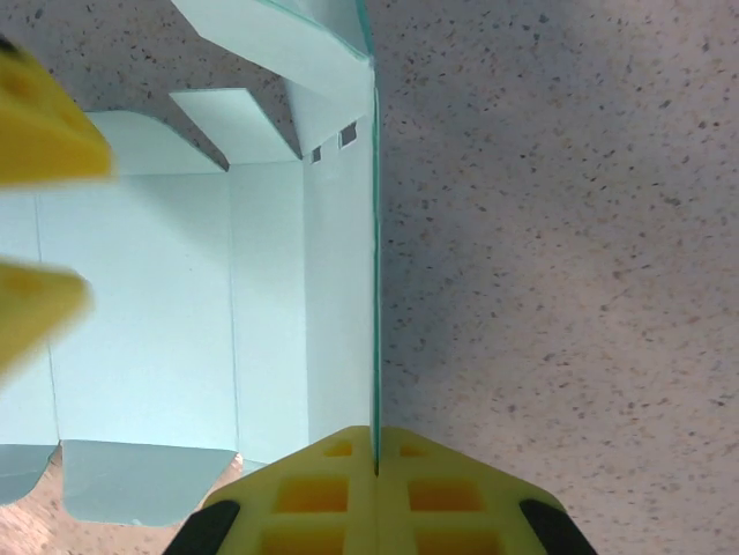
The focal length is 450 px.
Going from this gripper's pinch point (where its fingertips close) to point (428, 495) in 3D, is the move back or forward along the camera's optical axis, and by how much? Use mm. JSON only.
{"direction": "back", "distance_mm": 20}

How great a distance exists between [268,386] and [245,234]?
0.08 m

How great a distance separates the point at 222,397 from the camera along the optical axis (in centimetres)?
22.8

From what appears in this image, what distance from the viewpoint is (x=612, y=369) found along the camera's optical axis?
22.5 cm

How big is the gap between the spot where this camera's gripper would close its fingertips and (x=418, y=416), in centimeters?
14.4

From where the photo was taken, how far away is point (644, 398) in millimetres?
224

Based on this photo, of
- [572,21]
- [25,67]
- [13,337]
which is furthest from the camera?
[572,21]

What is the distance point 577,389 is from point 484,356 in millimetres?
50

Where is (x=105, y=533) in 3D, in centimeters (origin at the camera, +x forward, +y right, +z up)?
(24.3, -14.4, -13.6)

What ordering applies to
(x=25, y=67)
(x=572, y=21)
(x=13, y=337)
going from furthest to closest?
(x=572, y=21) > (x=25, y=67) > (x=13, y=337)

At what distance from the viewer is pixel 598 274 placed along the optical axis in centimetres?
22.3

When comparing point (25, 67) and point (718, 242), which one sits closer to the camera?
point (25, 67)

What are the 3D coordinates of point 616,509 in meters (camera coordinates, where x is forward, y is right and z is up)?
(0.228, 0.125, -0.116)

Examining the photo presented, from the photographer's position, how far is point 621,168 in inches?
8.64

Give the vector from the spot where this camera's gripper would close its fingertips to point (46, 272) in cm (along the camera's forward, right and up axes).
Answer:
(1.8, -8.2, 3.7)

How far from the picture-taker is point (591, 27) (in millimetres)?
217

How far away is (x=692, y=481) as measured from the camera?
0.23 meters

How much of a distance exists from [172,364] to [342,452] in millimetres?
178

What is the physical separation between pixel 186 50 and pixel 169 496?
8.87 inches

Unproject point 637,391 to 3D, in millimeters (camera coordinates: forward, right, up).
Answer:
(224, 134, -55)

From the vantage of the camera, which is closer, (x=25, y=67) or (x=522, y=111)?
(x=25, y=67)

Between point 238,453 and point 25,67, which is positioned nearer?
point 25,67

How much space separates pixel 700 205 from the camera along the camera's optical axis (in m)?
0.22

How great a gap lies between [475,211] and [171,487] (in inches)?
8.09

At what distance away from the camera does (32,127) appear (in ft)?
0.42

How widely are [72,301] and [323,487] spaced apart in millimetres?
85

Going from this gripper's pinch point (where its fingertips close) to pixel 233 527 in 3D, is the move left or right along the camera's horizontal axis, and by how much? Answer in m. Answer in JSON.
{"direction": "left", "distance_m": 0.019}
